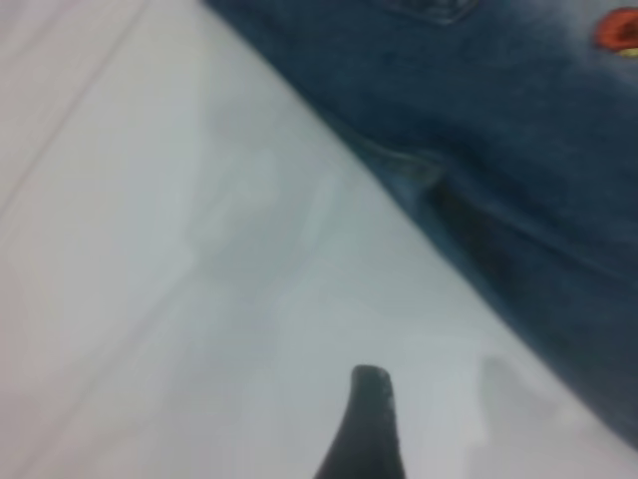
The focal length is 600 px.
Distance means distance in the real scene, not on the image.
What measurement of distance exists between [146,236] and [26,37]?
189 mm

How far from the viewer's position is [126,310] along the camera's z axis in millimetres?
369

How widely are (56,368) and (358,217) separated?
0.691ft

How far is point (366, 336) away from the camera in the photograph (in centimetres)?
31.5

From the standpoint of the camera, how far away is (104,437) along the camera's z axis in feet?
1.17

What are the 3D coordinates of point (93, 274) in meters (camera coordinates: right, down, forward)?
(-0.138, 0.019, 0.382)

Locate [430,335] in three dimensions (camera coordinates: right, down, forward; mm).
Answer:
(59, 46, 305)

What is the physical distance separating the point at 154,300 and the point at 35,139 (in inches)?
6.01

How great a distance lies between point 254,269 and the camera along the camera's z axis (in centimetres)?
34.6

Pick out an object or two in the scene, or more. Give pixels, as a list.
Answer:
- denim [478, 131]

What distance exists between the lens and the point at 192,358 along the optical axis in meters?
0.35

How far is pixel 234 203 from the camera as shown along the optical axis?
35.8 centimetres

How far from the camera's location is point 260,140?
359 mm

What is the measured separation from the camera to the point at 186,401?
0.34 meters

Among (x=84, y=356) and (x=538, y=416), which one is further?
(x=84, y=356)

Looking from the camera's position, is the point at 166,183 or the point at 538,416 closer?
the point at 538,416
